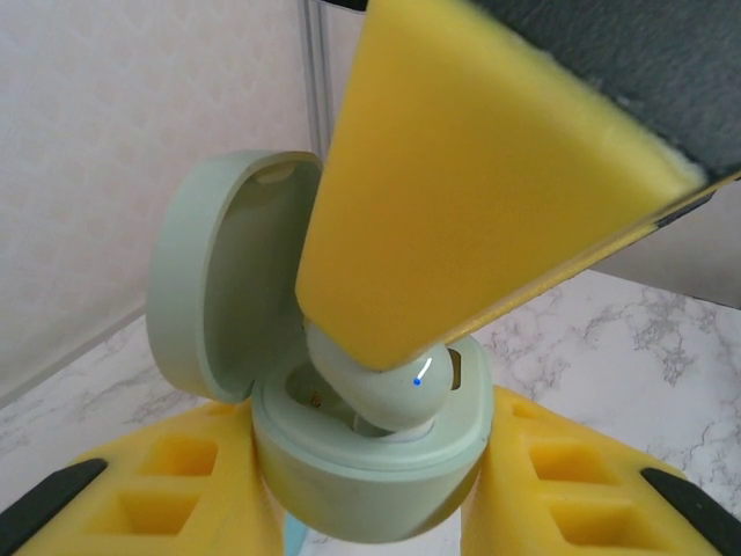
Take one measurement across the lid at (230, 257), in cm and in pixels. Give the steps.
Physical size ≈ 3.5 cm
Endpoints: (213, 398), (244, 152)
Apparent size = √((244 − 213)² + (398 − 152)²) = 248 px
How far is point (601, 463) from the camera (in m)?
0.062
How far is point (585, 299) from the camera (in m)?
0.603
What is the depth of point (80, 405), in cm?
47.5
